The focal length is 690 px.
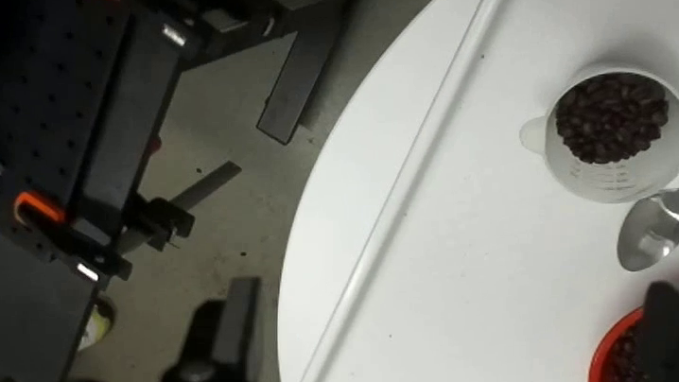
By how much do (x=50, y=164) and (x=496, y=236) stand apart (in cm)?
35.4

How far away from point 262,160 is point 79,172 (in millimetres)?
989

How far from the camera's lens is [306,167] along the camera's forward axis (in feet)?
4.886

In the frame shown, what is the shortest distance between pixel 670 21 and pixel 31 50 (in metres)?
0.441

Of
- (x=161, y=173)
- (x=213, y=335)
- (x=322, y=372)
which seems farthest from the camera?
(x=161, y=173)

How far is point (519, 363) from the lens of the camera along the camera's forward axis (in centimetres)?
59.7

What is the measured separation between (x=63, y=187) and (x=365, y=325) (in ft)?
0.934

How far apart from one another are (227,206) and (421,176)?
1.072 m

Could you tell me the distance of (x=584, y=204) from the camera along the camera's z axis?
0.533 meters

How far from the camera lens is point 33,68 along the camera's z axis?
19.77 inches

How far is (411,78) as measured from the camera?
1.755 feet

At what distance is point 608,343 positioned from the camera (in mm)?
536

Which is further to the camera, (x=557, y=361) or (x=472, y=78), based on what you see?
(x=557, y=361)

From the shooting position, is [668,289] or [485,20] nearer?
[668,289]

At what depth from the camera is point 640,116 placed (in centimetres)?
44.7

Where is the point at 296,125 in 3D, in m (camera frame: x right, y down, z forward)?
(-0.089, -0.133, 1.426)

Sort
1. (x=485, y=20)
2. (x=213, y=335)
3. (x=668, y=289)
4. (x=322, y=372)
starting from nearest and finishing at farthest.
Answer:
(x=213, y=335) → (x=668, y=289) → (x=485, y=20) → (x=322, y=372)

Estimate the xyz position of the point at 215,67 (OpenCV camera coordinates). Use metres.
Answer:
(-0.261, -0.257, 1.460)

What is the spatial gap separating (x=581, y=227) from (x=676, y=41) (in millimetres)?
147

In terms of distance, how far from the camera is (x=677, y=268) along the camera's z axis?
1.741ft

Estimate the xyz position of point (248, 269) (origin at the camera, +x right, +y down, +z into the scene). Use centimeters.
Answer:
(-21.6, 18.5, 162.7)

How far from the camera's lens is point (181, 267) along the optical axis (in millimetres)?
1677

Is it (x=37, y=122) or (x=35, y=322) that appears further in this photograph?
(x=35, y=322)
